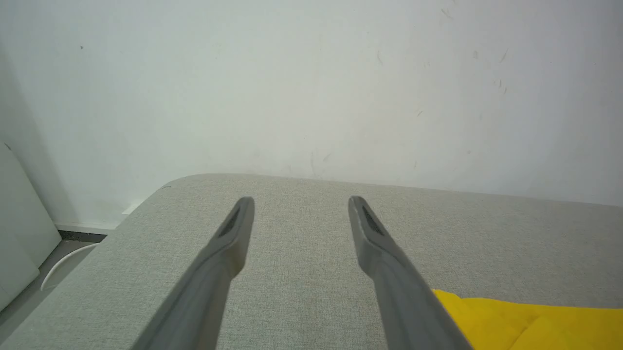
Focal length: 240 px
Judge whether the spot at pixel (457, 64) lies more than 0.2 m away from the camera.
A. Yes B. No
A.
please estimate depth for the spot at pixel (137, 216)
A. 0.35 m B. 0.21 m
A.
Taking depth into account, what's the distance between the spot at pixel (238, 246) and the T-shirt at (526, 325)?
A. 0.28 m B. 0.50 m
A.
quick q: the T-shirt at (526, 325) under 0.46 m from the cam?
A. No B. Yes
B.
